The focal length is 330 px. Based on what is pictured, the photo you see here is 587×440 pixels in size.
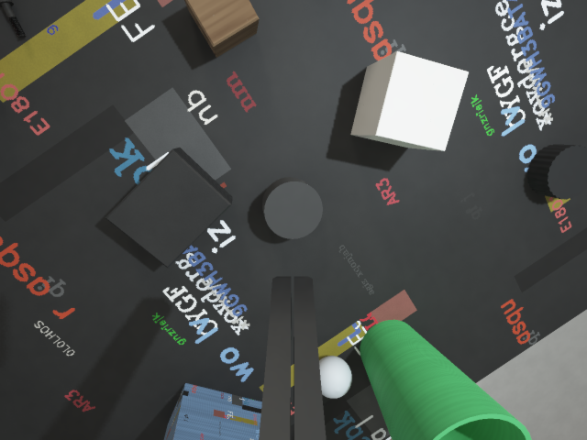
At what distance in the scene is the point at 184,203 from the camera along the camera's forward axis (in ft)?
0.666

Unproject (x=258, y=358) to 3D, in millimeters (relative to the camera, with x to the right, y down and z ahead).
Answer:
(-29, 113, 271)

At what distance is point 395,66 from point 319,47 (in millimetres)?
59

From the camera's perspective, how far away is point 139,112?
0.693 ft

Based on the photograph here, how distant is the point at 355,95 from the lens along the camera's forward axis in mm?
229

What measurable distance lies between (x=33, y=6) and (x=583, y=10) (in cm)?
36.2

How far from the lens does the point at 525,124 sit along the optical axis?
255 millimetres

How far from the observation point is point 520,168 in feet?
0.865

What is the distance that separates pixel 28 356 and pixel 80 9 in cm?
23.6

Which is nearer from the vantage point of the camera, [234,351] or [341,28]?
[341,28]

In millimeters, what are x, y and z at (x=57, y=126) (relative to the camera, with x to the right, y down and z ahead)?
(-147, -58, 206)

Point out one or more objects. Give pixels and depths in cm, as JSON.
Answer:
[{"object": "ball", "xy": [335, 377], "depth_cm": 25.3}, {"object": "cap", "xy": [559, 171], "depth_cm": 24.9}, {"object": "cup", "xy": [429, 390], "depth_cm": 19.7}, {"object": "block", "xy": [171, 207], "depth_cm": 20.2}, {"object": "cylinder", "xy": [292, 208], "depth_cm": 22.0}, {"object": "bolt", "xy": [12, 17], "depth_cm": 18.4}]

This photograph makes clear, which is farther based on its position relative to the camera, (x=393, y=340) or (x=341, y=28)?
(x=393, y=340)

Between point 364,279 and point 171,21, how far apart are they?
0.223 meters

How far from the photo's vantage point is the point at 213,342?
0.855ft

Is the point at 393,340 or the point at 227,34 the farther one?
the point at 393,340

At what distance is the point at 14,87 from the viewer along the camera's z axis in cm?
19.7

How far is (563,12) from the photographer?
9.34 inches
